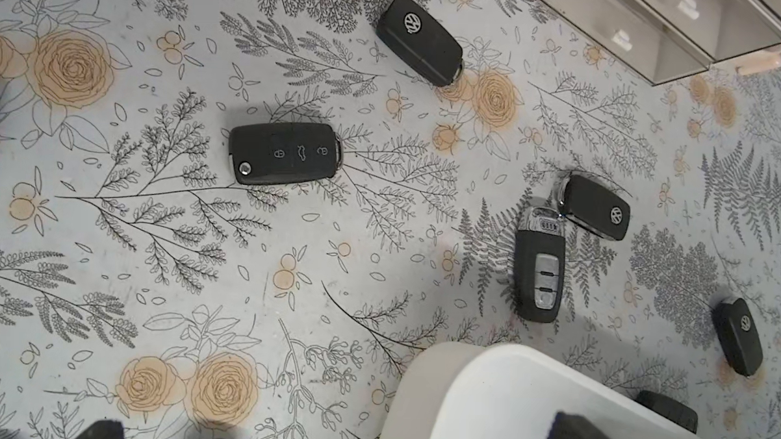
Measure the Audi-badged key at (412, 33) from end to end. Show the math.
Real span ≈ 6.5 cm
Opposite edges: (386, 10), (458, 74)
Span in pixels = √((458 - 386)² + (74 - 10)²) = 96 px
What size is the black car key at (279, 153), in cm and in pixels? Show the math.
Real span ≈ 6.6 cm
Opposite edges: (230, 154), (341, 152)
Span in pixels = √((341 - 230)² + (154 - 152)²) = 111 px
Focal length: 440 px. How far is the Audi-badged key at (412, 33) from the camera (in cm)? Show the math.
Depth = focal length · real span / span in pixels = 440 · 6.5 / 96 = 29.8 cm
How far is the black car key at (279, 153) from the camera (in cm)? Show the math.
Depth = focal length · real span / span in pixels = 440 · 6.6 / 111 = 26.2 cm
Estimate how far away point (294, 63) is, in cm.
27.7
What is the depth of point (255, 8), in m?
0.271
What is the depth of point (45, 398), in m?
0.215
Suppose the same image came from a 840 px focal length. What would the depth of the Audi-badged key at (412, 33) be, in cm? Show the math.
Depth = focal length · real span / span in pixels = 840 · 6.5 / 96 = 56.9 cm
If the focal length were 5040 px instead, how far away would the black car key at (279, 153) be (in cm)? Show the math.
Depth = focal length · real span / span in pixels = 5040 · 6.6 / 111 = 299.7 cm
